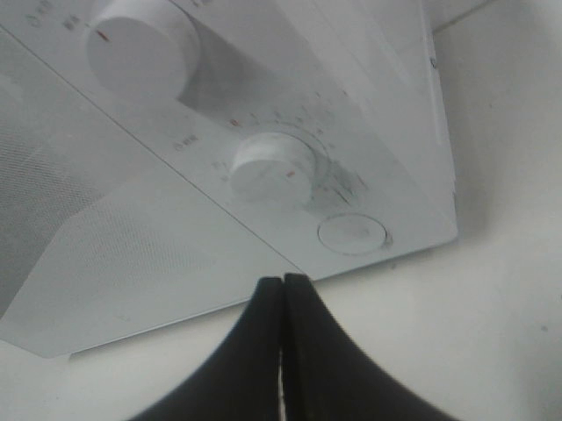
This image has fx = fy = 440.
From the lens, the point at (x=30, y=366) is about 50.1 centimeters away.
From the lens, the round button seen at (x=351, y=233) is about 23.5 centimeters away.
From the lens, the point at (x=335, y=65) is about 17.1 centimeters away.
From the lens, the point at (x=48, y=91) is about 19.2 centimeters away.
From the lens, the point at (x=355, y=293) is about 27.5 centimeters away.
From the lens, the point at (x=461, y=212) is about 26.4 centimeters away.
